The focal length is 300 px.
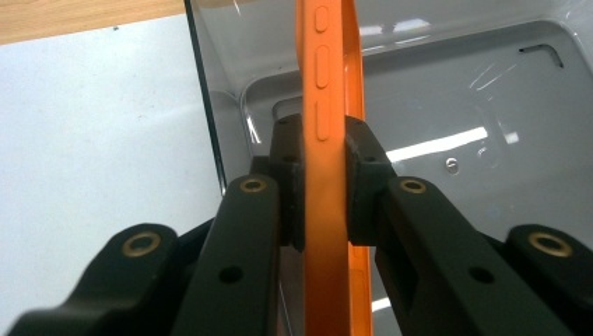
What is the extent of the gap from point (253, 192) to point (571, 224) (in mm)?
190

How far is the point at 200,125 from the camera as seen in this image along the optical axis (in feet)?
0.597

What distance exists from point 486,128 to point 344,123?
0.408 ft

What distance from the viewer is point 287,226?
0.292 ft

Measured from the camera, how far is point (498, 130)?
0.183 metres

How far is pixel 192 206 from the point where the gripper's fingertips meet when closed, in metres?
0.092

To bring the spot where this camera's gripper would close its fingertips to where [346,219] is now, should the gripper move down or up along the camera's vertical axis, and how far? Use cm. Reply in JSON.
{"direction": "down", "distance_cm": 2.0}

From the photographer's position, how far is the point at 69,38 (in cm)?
19.5

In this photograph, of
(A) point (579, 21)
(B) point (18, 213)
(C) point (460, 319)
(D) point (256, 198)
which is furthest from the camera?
(A) point (579, 21)

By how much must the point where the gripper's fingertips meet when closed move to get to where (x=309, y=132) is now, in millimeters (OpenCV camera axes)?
(-1, -7, -13)

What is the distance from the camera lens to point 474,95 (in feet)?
0.617

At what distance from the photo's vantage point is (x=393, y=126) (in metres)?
0.182

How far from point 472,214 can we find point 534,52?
12.0 cm

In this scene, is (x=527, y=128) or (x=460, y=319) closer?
(x=460, y=319)

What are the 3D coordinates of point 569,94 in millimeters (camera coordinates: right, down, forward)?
(172, -46, 190)

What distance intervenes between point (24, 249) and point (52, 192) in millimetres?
32

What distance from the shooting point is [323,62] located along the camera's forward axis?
0.324 feet

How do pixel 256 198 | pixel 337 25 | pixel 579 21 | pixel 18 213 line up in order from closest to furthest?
1. pixel 256 198
2. pixel 337 25
3. pixel 18 213
4. pixel 579 21

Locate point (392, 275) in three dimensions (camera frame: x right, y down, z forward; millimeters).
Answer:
(24, 27, 76)

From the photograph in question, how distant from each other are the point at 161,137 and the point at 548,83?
0.799 ft

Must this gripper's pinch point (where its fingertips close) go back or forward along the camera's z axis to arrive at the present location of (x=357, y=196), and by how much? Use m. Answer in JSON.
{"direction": "back", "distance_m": 0.023}

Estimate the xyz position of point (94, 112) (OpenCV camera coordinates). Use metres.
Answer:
(-0.122, -0.034, 0.183)

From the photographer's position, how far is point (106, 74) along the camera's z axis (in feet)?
0.620

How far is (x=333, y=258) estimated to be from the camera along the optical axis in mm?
87

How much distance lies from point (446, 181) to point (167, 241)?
6.26 inches

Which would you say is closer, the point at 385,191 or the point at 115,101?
the point at 385,191

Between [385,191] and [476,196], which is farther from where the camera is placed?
[476,196]
